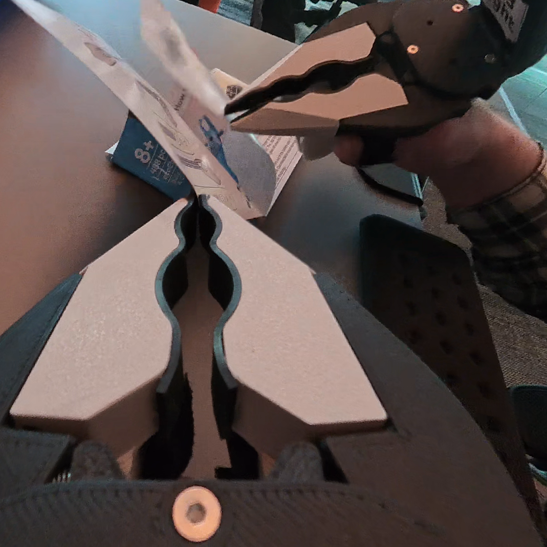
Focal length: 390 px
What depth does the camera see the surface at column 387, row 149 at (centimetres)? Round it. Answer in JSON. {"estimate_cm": 27}
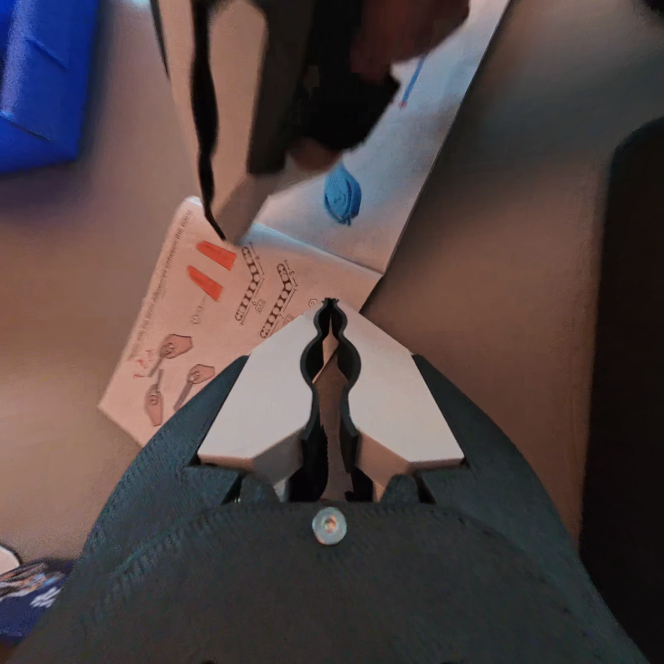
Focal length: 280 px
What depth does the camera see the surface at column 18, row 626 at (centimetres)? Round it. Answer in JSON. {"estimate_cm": 15}
